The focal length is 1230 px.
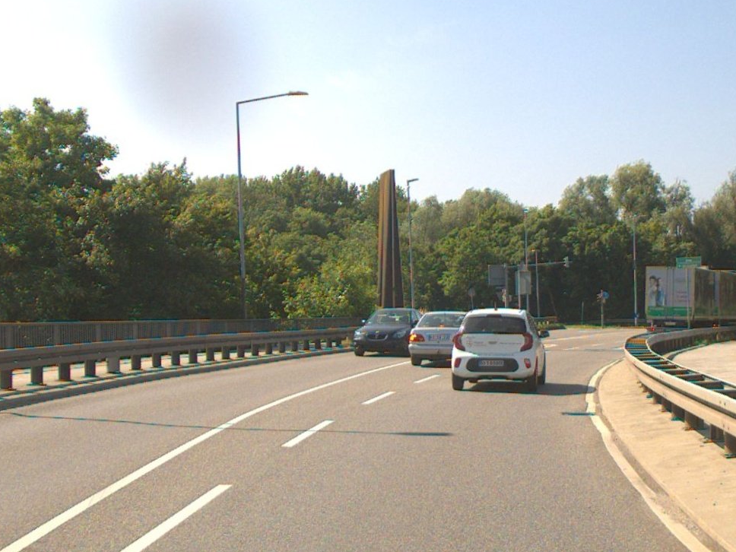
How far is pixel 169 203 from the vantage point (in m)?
47.6

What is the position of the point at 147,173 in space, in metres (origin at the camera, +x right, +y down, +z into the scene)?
(-8.32, -3.67, 46.65)

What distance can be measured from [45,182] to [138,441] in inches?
1269

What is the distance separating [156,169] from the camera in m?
47.0

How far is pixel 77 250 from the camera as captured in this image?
1670 inches

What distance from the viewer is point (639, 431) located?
14675mm

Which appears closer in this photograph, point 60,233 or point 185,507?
point 185,507

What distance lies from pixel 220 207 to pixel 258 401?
2807 centimetres

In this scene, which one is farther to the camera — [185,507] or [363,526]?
[185,507]

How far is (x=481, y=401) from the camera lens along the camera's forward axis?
20988 millimetres

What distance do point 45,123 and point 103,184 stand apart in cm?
309

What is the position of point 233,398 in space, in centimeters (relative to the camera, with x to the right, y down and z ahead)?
(-227, 198, 2078)

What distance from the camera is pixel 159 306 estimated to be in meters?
43.2

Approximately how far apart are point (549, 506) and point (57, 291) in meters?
31.8

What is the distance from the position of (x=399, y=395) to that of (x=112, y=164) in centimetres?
2928

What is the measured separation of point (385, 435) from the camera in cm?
1498

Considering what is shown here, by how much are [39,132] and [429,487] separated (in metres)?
38.3

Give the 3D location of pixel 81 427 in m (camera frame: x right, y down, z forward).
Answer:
(-3.67, 1.86, 15.86)

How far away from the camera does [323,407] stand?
62.8 ft

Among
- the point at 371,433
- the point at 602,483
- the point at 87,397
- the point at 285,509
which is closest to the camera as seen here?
the point at 285,509

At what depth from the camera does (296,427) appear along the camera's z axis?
52.1 ft

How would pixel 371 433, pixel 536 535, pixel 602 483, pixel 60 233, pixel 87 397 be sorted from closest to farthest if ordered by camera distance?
1. pixel 536 535
2. pixel 602 483
3. pixel 371 433
4. pixel 87 397
5. pixel 60 233

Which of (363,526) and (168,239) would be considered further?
(168,239)
